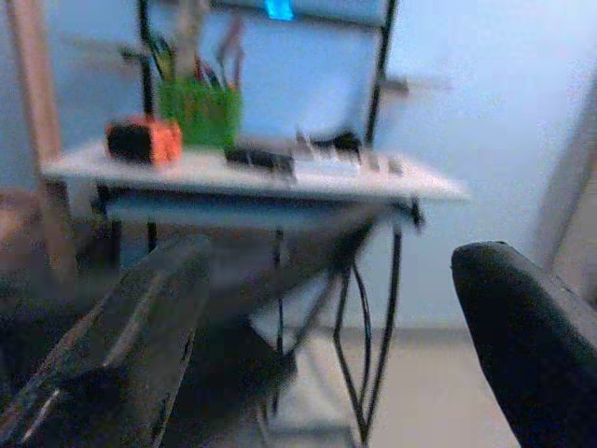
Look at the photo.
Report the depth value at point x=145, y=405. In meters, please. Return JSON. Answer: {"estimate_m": 0.065}
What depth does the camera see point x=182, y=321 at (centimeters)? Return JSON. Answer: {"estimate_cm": 7.8}
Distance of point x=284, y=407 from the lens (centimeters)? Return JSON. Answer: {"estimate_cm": 93.2}
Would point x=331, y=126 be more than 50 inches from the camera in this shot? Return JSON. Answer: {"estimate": false}
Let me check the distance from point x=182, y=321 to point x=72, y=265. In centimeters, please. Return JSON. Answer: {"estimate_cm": 65.3}
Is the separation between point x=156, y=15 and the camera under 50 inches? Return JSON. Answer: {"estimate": true}
